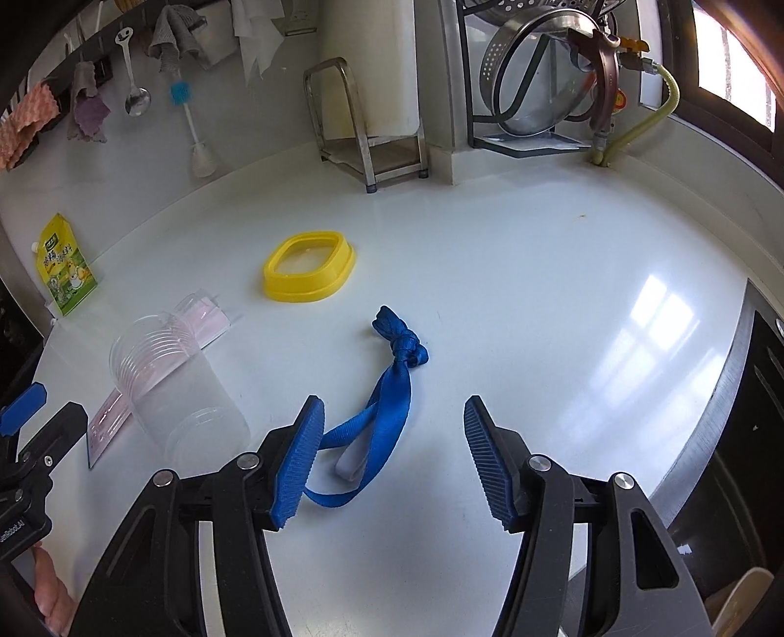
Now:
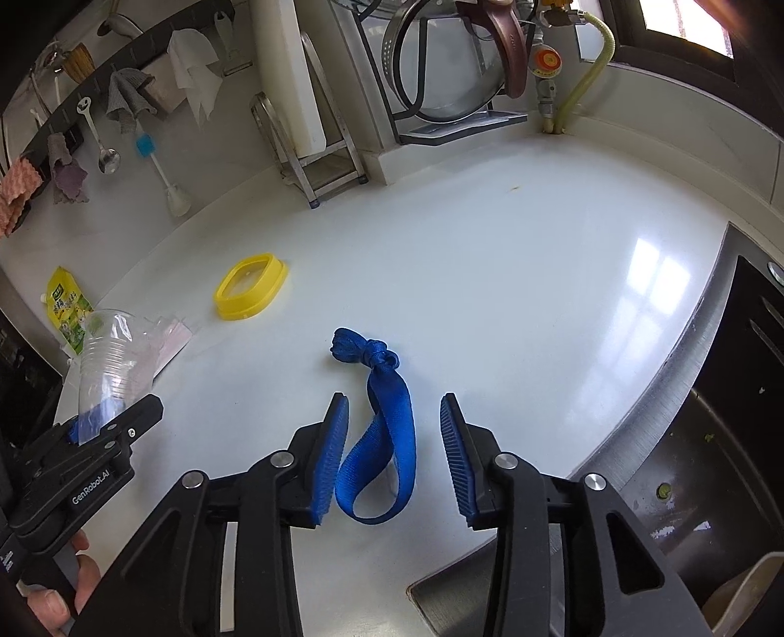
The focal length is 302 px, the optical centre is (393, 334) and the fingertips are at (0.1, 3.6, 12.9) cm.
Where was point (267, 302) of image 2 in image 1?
[336, 288]
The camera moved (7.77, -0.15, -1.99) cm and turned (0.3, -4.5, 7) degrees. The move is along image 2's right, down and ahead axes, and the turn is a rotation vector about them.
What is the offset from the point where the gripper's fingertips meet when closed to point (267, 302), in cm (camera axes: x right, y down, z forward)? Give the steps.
Match in image 1: (336, 288)
Lens distortion: too large to triangulate
Depth ≈ 23.7 cm
Right of the camera ≈ -10.6 cm
Down from the camera ≈ -2.7 cm
From the fingertips = (right, down, depth) - fingertips = (-10.6, -2.7, 23.7) - (0.1, 3.6, 12.9) = (-10.7, -6.3, 10.8) cm
If I closed now, would that point be between the fingertips? no
